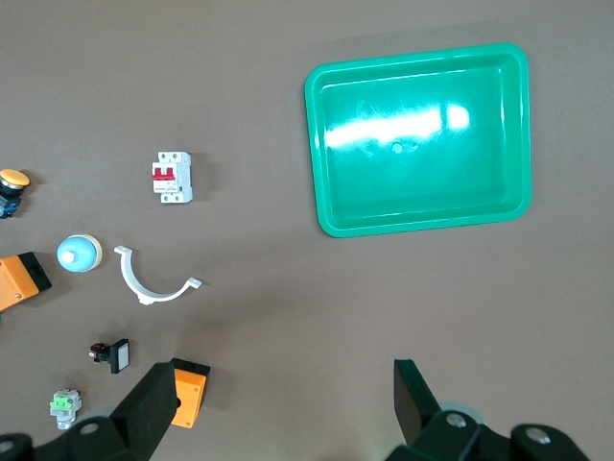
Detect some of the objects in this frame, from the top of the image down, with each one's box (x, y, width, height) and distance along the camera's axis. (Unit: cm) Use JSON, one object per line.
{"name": "green plastic tray", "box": [305, 43, 226, 194], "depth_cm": 59.1}
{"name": "white circuit breaker", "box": [153, 152, 40, 52], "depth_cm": 55.2}
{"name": "yellow push button switch", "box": [0, 169, 30, 19], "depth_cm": 59.5}
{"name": "blue round button", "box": [57, 234, 45, 39], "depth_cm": 60.6}
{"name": "white curved plastic handle", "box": [114, 246, 88, 59], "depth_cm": 62.6}
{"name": "orange and black box", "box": [0, 253, 52, 59], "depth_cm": 60.4}

